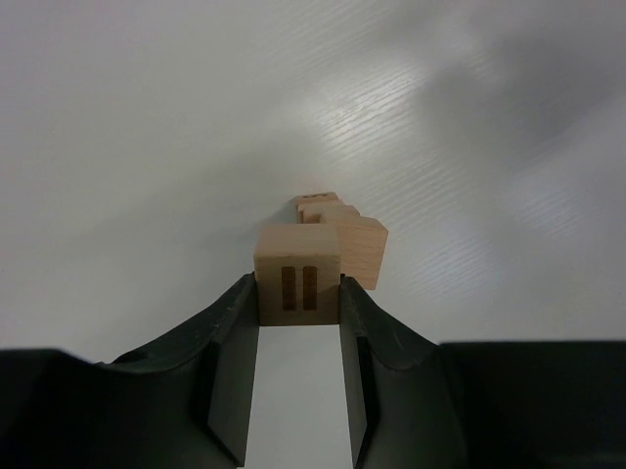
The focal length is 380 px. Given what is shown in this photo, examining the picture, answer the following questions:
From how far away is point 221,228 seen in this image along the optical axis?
0.957 feet

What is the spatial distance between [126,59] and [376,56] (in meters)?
0.174

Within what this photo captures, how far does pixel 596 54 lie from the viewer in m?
0.268

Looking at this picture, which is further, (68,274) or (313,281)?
(68,274)

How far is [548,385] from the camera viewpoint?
32 mm

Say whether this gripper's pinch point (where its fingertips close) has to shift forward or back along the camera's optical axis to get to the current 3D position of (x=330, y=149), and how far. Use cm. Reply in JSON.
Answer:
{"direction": "forward", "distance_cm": 13.1}

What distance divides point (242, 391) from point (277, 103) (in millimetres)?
215

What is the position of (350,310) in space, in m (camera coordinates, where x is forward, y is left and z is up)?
(0.104, -0.009, -0.020)

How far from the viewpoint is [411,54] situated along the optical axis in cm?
26.6

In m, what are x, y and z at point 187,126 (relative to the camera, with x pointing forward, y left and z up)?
(0.274, 0.093, 0.078)

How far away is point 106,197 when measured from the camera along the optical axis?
285 mm

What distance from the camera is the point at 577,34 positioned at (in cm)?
26.5

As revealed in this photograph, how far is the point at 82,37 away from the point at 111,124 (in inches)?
2.33

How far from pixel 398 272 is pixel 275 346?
11.7cm

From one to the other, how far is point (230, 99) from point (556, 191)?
0.253m

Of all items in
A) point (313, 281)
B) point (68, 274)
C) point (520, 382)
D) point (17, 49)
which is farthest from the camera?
point (68, 274)

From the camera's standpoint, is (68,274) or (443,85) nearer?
(443,85)

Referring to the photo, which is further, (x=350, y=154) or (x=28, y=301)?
(x=28, y=301)

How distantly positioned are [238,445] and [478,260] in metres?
0.251

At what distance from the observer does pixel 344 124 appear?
0.276 metres

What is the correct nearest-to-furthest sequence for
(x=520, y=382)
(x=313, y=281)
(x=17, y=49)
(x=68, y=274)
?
(x=520, y=382) < (x=313, y=281) < (x=17, y=49) < (x=68, y=274)

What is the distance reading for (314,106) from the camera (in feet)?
0.896

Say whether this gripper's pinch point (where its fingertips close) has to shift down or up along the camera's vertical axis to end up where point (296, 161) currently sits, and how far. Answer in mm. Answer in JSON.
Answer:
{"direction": "up", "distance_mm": 72}

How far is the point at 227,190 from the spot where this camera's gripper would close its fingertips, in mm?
157

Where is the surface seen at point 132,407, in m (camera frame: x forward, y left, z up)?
(0.051, 0.025, -0.023)

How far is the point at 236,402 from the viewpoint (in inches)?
3.96

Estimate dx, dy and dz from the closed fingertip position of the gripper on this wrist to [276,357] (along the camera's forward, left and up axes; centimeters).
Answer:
(16.8, 2.7, -8.3)
